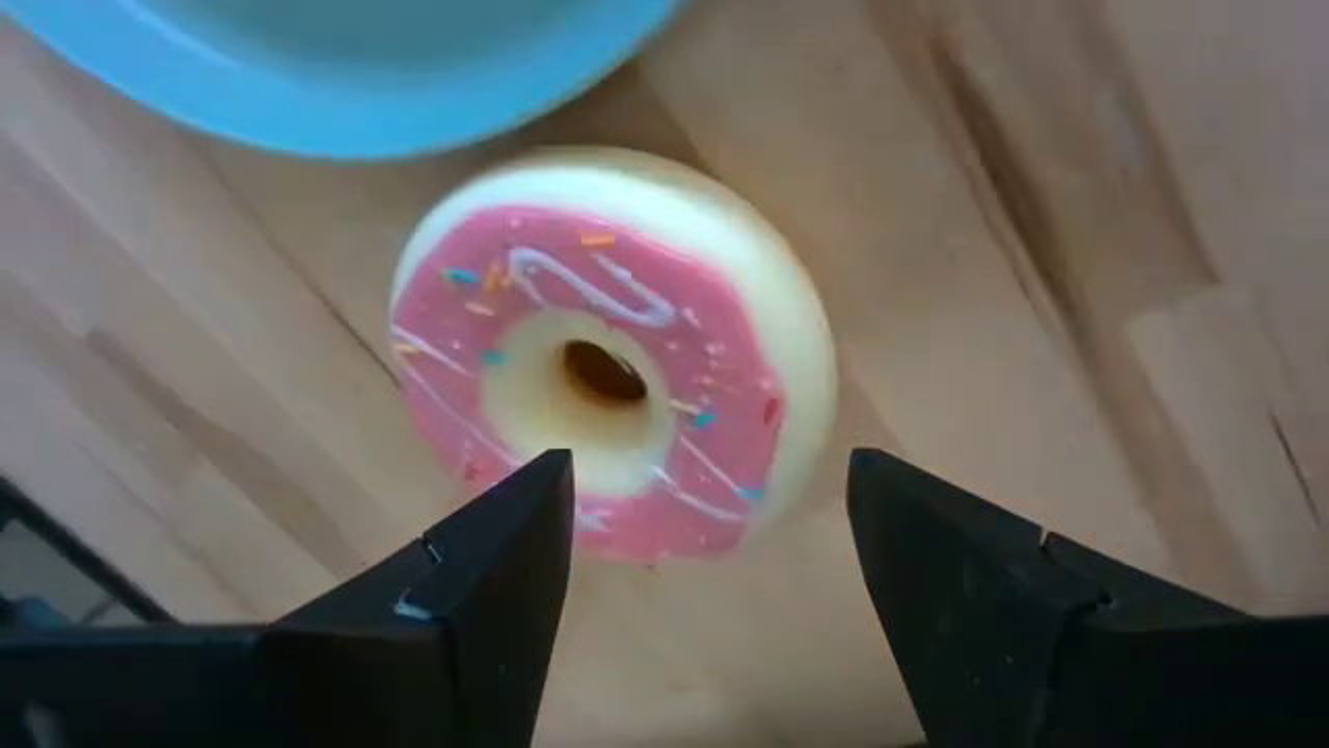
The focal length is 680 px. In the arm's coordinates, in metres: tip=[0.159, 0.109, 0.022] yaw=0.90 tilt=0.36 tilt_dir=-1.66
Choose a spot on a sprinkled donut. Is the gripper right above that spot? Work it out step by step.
Sprinkled donut: at (611, 333)
Where the gripper would land: (737, 459)
Gap right in the picture ≈ -0.022 m
Gap up in the picture ≈ 0.020 m
Picture right, in the arm's axes = (cos(yaw), sin(yaw)) = (cos(0.90), sin(0.90)) = (0.622, 0.783)
Picture up, in the arm's axes = (-sin(yaw), cos(yaw)) = (-0.783, 0.622)
Move = gap right × picture right + gap up × picture up = -0.022 × (0.622, 0.783) + 0.020 × (-0.783, 0.622) = (-0.029, -0.005) m
New position = tip + move = (0.159, 0.109) + (-0.029, -0.005) = (0.130, 0.104) m
Distance to move = √((-0.029)² + (-0.005)²) = 0.029 m
Lined up (within 0.02 m)? 0.029 ≥ 0.02, so no
